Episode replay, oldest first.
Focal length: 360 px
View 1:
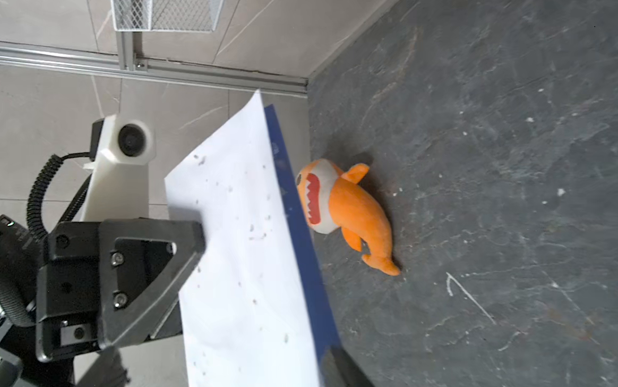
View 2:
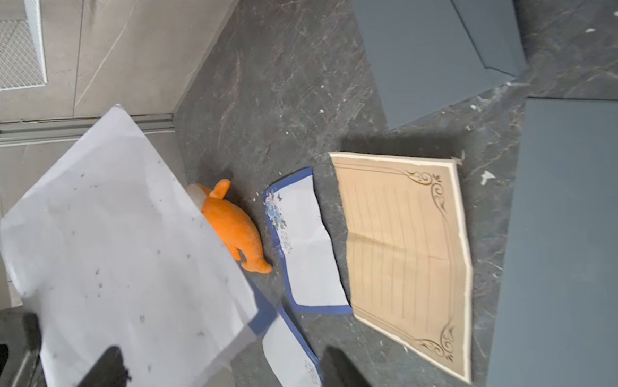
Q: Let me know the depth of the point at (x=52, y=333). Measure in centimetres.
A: 12.7
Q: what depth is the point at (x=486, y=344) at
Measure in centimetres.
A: 34.5
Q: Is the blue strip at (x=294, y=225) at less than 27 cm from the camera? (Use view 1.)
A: yes
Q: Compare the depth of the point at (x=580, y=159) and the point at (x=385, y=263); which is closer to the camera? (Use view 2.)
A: point at (x=580, y=159)
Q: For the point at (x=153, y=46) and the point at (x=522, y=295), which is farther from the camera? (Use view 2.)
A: point at (x=153, y=46)
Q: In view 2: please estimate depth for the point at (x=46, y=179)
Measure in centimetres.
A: 14.7
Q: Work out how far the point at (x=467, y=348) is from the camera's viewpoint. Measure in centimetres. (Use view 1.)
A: 46.5
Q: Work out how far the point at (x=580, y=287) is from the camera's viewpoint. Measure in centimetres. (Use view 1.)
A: 36.8
